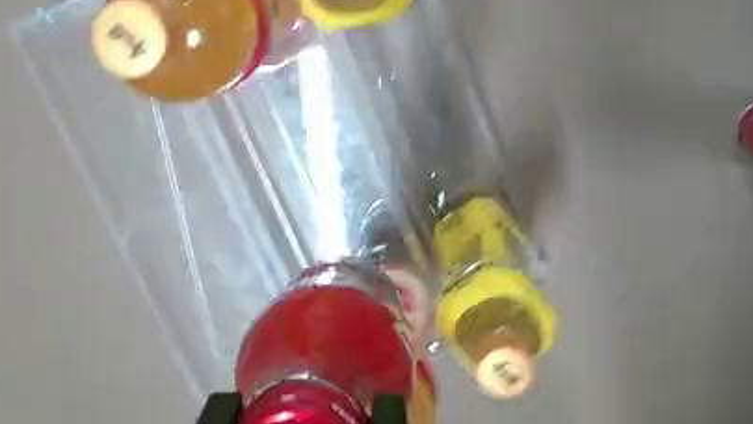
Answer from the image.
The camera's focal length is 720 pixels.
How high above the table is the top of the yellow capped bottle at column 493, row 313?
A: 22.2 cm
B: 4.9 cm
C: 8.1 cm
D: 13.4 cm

A

